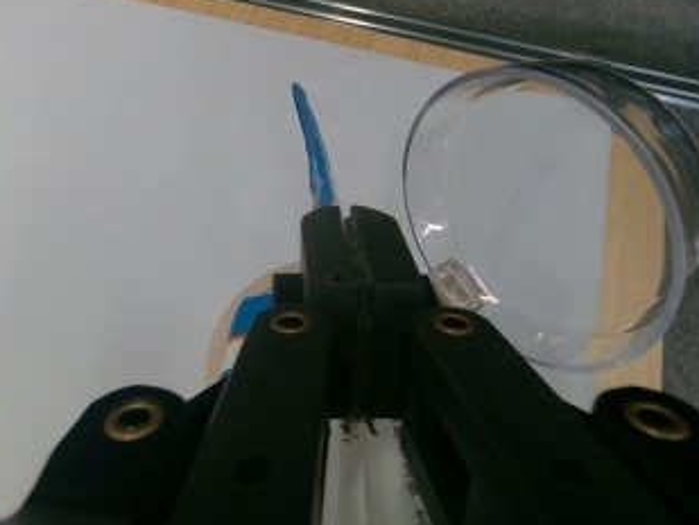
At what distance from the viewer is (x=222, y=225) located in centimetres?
28.1

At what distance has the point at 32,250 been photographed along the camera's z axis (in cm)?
26.7

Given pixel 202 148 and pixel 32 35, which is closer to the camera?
pixel 202 148

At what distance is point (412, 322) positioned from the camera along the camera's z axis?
0.08 m

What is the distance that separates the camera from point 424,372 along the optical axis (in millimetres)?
75

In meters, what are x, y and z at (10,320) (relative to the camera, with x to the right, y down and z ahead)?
(-0.184, 0.031, 0.251)

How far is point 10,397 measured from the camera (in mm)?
237

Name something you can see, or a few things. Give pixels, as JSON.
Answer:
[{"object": "blue strip", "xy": [315, 148]}, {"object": "clear round dish", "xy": [559, 204]}]

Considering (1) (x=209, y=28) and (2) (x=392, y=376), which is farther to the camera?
(1) (x=209, y=28)

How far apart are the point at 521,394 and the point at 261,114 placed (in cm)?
28.1

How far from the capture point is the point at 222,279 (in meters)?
0.27

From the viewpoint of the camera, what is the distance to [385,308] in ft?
0.29

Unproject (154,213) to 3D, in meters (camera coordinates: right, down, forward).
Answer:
(-0.115, -0.029, 0.281)

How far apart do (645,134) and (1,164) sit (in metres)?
0.33

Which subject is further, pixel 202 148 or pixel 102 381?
pixel 202 148

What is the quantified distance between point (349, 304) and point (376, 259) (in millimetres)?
12

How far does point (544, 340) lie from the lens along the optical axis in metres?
0.14

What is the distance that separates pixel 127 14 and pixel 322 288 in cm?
34.0
